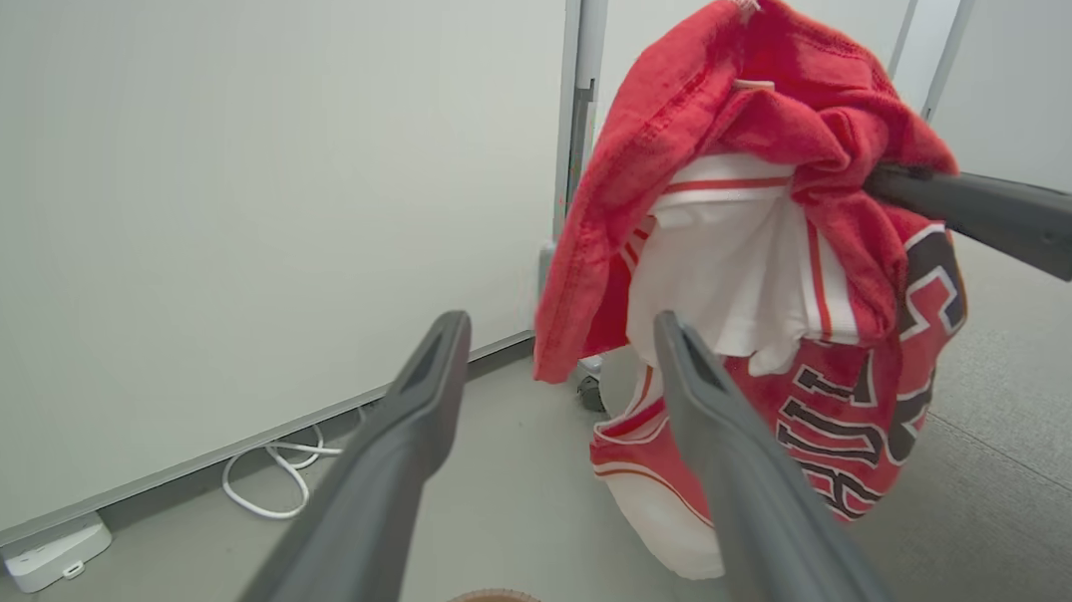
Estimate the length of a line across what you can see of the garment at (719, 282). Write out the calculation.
True span ≈ 14.4 cm
Opposite edges: (567, 221), (933, 368)
Span in the image = √((933 − 567)² + (368 − 221)²) = 394 px
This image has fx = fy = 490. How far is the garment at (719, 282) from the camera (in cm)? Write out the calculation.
Depth = focal length × true span / span in the image = 490 × 14.4 / 394 = 17.9 cm
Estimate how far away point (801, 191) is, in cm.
17.7
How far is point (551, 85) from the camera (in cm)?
70.6
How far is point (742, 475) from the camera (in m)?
0.064
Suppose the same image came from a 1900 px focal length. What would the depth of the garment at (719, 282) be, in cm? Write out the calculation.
Depth = focal length × true span / span in the image = 1900 × 14.4 / 394 = 69.4 cm
